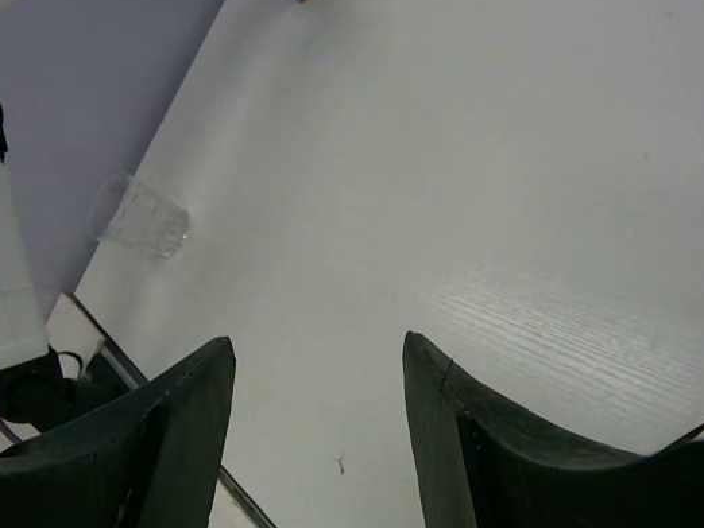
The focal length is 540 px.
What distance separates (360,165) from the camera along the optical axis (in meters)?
0.484

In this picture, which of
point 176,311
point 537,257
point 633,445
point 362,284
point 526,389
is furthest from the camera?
point 176,311

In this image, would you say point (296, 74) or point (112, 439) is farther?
point (296, 74)

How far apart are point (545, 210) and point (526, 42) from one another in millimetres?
149

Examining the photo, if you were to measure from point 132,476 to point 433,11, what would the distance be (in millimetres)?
509

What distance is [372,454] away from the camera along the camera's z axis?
1.228 ft

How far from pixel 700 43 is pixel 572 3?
104 millimetres

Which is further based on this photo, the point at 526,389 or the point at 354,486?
the point at 354,486

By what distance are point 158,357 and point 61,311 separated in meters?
0.281

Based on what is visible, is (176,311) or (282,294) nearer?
(282,294)

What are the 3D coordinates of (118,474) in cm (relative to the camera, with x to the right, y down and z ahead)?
(-3.1, 2.8, 6.8)

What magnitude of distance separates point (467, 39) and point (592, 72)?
0.401 feet

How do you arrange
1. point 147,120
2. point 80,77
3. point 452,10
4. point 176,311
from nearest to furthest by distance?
point 452,10 < point 176,311 < point 80,77 < point 147,120

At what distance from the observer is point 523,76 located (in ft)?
1.343

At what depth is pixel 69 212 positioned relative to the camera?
0.779 m

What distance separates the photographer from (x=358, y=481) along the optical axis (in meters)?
0.373

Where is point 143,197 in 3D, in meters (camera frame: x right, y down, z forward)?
(-0.232, -0.074, 0.587)

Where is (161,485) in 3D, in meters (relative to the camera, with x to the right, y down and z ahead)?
(-0.031, 0.036, 0.084)

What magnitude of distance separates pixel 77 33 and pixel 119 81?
80 millimetres

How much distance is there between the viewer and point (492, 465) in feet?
0.212

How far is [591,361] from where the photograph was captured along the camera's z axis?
1.016ft

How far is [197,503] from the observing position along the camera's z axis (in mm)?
105

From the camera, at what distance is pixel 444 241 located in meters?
0.401
